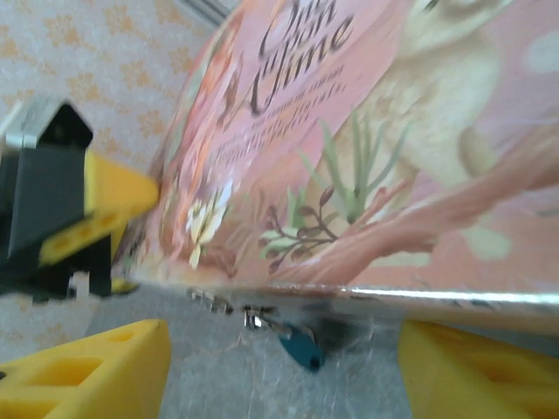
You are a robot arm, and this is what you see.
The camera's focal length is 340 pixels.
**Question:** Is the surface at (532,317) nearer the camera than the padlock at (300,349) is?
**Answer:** Yes

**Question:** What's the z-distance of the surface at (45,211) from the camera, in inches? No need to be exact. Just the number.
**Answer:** 6

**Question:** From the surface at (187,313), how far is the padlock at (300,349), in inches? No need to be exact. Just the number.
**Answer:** 7

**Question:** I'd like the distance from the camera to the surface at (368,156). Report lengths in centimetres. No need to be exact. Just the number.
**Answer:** 7

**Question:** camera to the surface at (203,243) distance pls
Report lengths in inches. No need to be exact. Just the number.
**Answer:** 5

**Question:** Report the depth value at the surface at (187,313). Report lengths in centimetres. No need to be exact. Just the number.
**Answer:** 30

